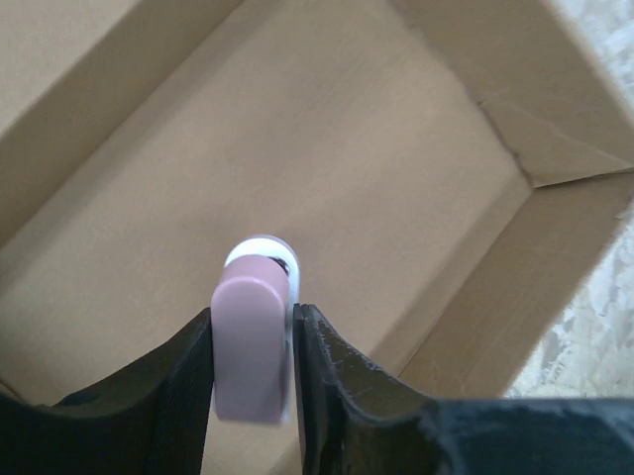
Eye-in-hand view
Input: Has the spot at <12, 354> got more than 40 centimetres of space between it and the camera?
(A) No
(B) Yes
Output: A
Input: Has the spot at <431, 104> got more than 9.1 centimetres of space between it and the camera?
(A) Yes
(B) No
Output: A
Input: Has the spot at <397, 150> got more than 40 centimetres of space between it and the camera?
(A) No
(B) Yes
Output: A
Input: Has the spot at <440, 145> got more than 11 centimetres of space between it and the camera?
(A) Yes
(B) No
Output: A
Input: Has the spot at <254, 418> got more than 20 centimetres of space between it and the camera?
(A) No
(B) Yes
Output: A
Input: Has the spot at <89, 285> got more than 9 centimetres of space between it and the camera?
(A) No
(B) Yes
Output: B
